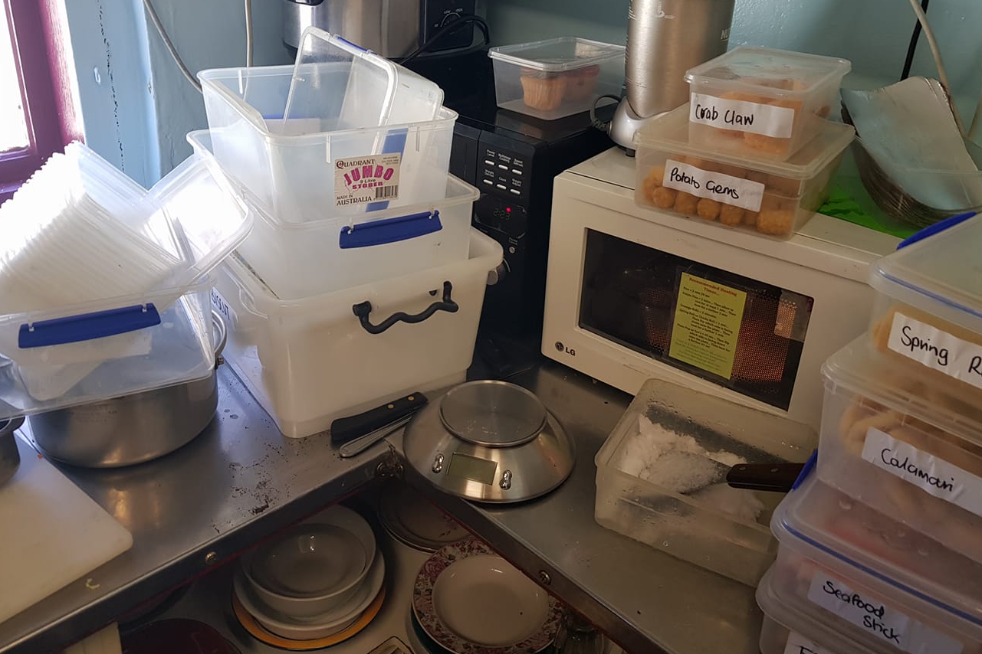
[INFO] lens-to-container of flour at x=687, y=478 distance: 1.31 m
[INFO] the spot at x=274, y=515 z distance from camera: 1.32 m
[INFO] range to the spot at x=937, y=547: 1.07 m
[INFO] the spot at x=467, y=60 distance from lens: 1.83 m
